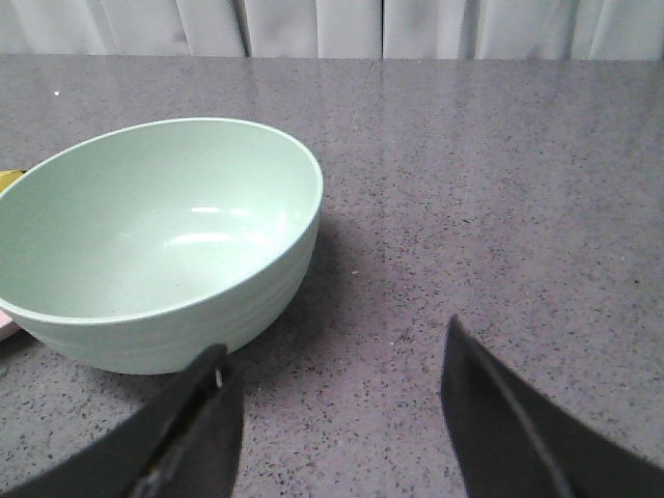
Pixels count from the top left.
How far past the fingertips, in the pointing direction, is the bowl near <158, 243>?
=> Only counting the approach direction, the bowl near <158, 243> is forward of the fingertip plane by 10.4 in.
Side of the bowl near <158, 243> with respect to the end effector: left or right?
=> With the gripper as reference, the bowl near <158, 243> sits to the left.
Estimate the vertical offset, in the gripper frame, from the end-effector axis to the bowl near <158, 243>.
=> The gripper's vertical error to the bowl near <158, 243>, expressed in its own frame, is 2.8 in down.
